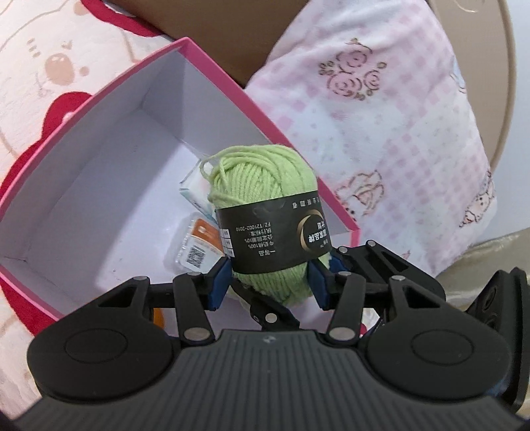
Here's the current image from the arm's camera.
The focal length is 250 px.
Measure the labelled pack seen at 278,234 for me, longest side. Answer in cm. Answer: About 6.9 cm.
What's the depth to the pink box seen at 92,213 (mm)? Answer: About 176 mm.
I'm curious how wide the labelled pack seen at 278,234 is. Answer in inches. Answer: About 1.6 in.
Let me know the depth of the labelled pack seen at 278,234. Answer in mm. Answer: About 143 mm.
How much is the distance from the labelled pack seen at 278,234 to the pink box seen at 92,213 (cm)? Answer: About 16.3 cm.
